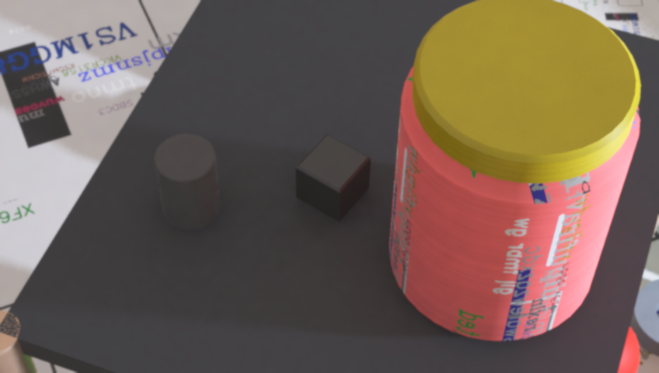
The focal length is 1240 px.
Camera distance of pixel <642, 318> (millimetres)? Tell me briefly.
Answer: Pixel <642, 318> is at a depth of 1001 mm.
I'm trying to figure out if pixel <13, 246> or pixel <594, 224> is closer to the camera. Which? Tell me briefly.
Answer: Of pixel <13, 246> and pixel <594, 224>, the camera is closer to pixel <594, 224>.
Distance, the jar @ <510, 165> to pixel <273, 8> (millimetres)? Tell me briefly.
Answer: The distance of the jar @ <510, 165> from pixel <273, 8> is about 237 mm.
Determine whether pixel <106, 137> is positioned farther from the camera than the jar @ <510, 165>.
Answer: Yes.
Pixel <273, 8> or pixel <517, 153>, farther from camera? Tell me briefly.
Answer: Comparing pixel <517, 153> and pixel <273, 8>, the more distant object is pixel <273, 8>.
